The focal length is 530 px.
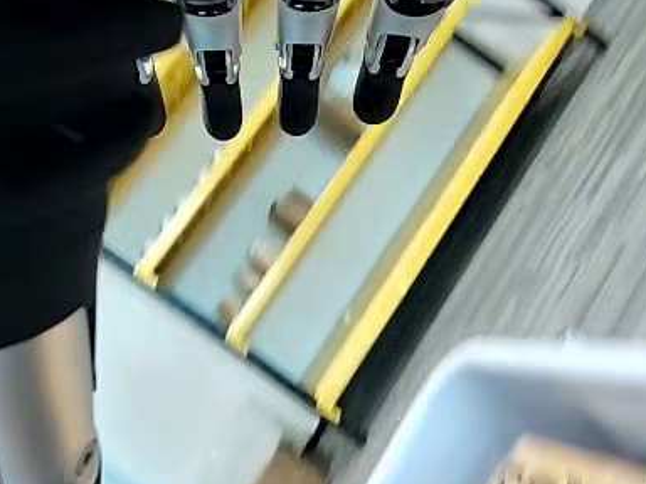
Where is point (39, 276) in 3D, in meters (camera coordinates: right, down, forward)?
(-0.034, 0.004, 0.060)

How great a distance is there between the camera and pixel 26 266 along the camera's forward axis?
5.9cm

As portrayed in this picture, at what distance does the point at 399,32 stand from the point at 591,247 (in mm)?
1089

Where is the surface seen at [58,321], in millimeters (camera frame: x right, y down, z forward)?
(-34, 10, 66)

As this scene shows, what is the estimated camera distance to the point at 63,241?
60mm

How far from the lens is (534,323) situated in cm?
111.2

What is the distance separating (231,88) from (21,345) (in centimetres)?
12.5

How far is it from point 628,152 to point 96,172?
1335mm

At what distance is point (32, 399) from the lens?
0.226ft

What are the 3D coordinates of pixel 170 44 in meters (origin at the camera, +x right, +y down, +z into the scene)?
(-0.018, -0.023, 0.060)

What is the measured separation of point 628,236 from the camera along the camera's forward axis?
3.381 feet

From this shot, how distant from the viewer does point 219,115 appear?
7.11 inches

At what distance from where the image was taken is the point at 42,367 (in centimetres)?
6.8

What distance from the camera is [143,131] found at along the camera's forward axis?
0.197 ft

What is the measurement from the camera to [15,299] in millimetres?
61
